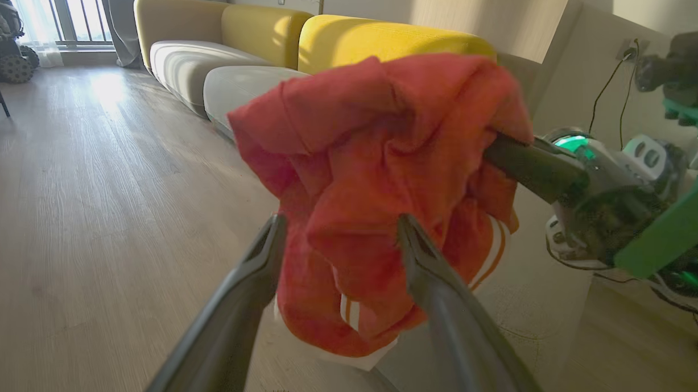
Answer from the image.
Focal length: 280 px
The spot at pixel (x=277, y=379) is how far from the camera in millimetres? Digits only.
563

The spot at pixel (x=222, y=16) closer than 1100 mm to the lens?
Nope

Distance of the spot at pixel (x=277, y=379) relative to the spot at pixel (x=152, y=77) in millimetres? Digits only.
2889

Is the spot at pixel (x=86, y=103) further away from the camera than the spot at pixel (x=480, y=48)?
Yep

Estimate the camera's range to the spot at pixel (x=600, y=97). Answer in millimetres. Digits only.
1178

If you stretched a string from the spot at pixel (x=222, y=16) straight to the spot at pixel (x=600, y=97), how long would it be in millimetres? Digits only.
2809

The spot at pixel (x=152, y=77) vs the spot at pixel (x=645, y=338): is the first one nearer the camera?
Nope

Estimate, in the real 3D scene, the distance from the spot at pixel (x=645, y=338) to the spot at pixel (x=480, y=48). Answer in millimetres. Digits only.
1111

